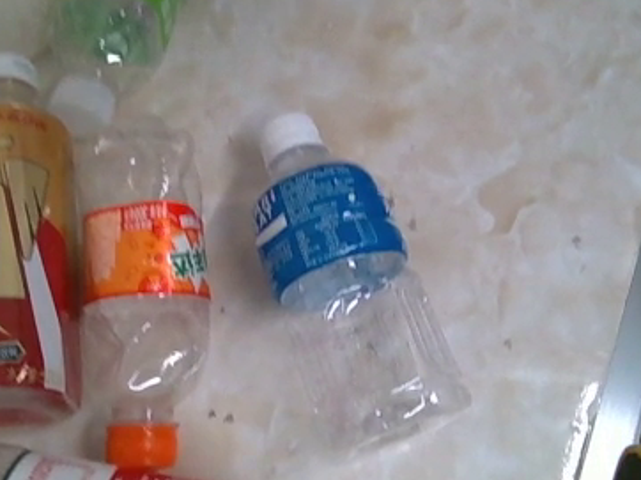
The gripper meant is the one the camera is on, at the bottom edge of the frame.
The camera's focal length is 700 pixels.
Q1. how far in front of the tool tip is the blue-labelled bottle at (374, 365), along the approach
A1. Roughly 19.2 cm.

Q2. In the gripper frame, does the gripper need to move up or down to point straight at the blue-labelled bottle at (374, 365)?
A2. Shift down.

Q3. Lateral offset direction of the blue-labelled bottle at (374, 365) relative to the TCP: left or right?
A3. I'm going with right.

